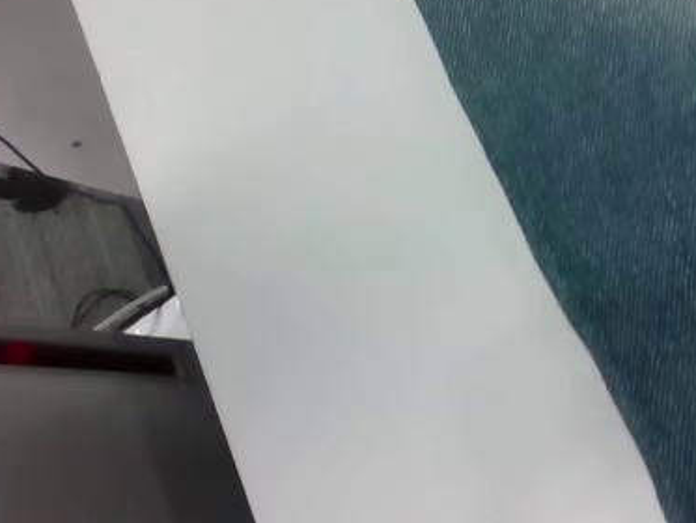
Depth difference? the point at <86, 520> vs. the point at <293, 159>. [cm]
32.2
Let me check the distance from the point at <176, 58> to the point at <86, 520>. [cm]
36.2
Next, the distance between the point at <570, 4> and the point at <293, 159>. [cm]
7.8
